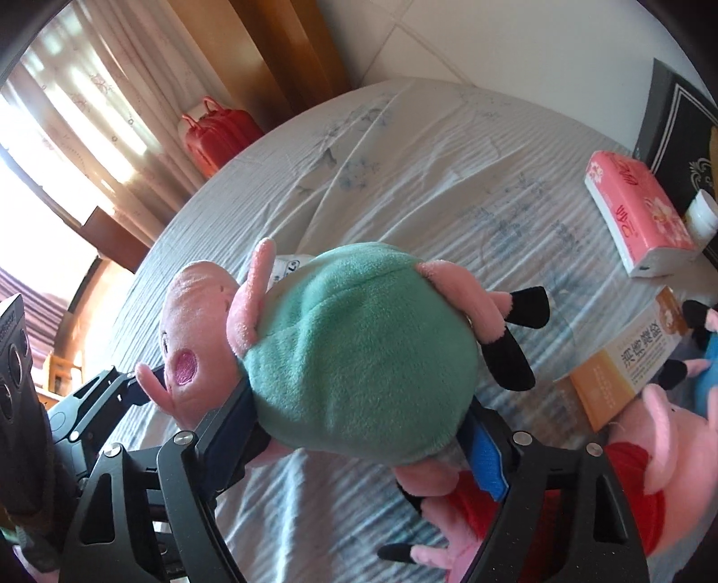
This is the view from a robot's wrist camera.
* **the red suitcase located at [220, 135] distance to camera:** 19 inches
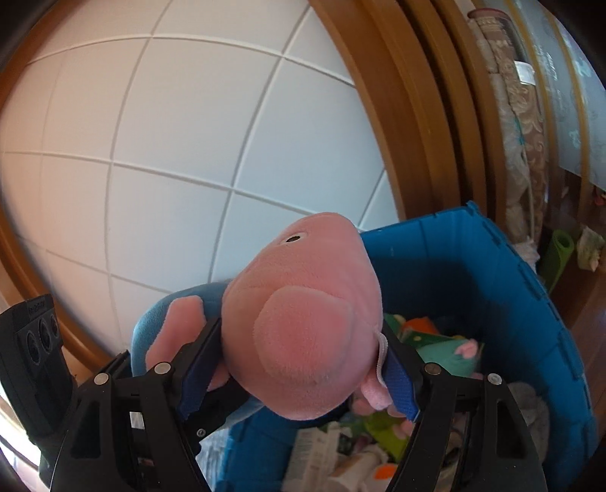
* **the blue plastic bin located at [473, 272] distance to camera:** 14 inches
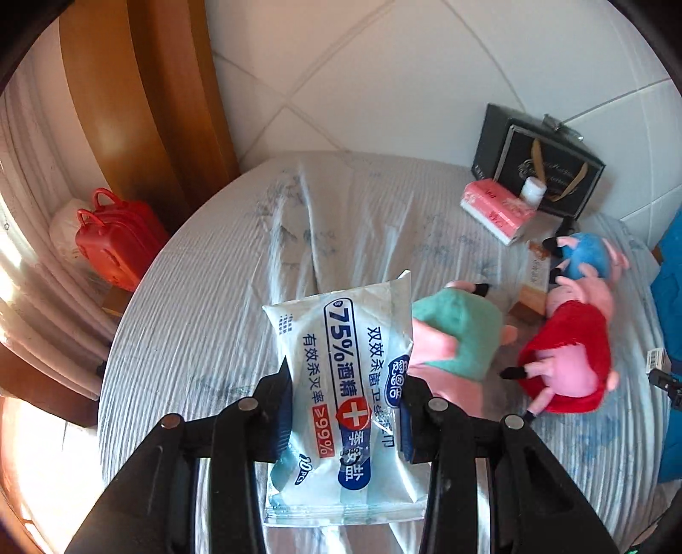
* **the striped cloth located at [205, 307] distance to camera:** 13 inches
